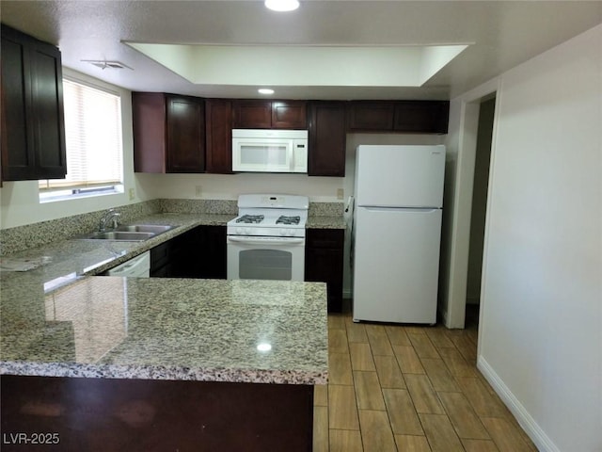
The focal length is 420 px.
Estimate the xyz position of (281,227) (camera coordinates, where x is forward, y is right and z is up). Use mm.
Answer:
(3791, -175, -13)

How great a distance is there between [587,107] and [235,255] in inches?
113

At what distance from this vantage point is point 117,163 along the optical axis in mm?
3646

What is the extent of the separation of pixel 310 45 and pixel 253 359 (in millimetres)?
1684

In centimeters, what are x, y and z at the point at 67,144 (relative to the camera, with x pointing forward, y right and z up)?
(293, -164, 57)

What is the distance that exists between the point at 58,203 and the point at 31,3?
4.80 feet

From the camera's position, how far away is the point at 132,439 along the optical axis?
1244mm

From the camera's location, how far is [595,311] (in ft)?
5.74

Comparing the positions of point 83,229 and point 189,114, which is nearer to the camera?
point 83,229

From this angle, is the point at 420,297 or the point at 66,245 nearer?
the point at 66,245

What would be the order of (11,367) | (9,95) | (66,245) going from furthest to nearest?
(66,245) → (9,95) → (11,367)

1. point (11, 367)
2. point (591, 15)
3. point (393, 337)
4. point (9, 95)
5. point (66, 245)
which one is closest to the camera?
point (11, 367)

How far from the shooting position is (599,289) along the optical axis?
5.68 ft

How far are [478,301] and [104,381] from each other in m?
4.03

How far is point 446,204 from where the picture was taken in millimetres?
3863

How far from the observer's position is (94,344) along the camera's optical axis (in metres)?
1.21

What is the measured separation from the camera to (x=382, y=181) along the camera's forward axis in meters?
3.60

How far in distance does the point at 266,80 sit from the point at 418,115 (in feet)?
4.83

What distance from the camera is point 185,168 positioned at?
157 inches

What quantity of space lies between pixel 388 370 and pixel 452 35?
2.16m

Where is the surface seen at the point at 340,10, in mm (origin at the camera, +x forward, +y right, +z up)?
(1662, 156, 856)

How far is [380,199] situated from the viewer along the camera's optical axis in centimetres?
362

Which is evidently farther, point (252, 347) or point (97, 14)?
point (97, 14)
